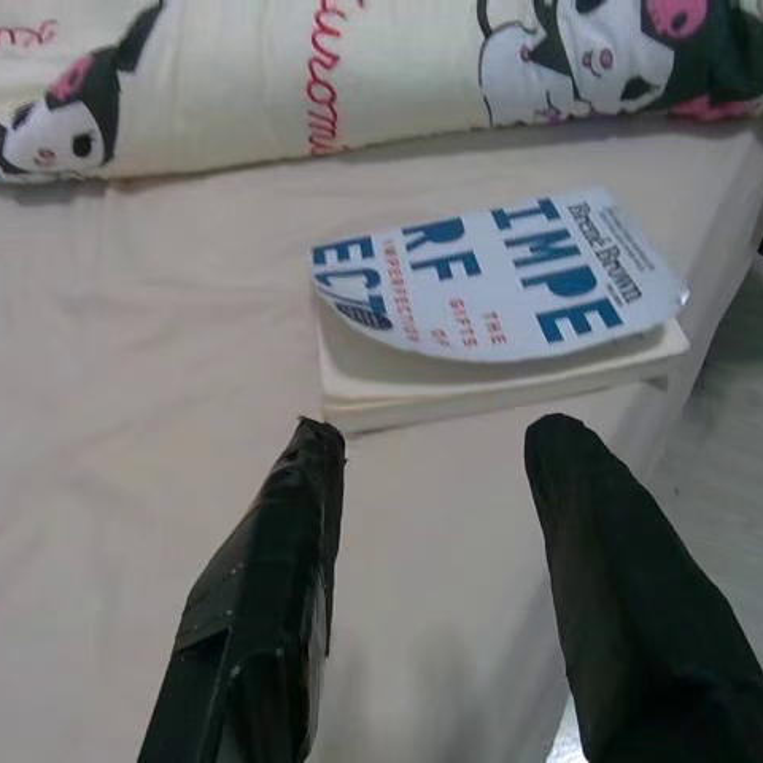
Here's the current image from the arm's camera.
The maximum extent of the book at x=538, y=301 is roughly 7.9 inches.
